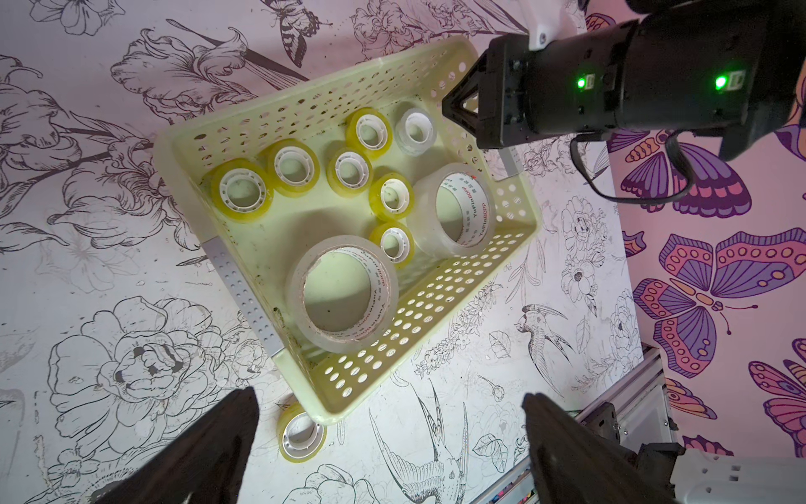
Question: Compute the left/right, up/down and forward/back components of the move to the small yellow roll seen at (x=367, y=119), in the hand frame. Measure in inches. Answer in JSON. Count right and up and forward as positive.
Answer: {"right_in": -0.9, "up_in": 2.6, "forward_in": 10.3}

Question: which way in the cam pic up or down so the jaws face the yellow tape roll seen at (x=289, y=154)
Answer in JSON.
Answer: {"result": "up"}

Question: How far do I need to slide sideways to line up with the yellow tape roll seen at (x=289, y=154)? Measure in inches. Answer in JSON. Use signs: + is right.
Answer: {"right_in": -3.7}

Question: If we only count the gripper's forward direction, how far is the yellow tape roll seen at (x=289, y=154) from the fingertips? Measure in inches. Answer in JSON.
Answer: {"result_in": 8.4}

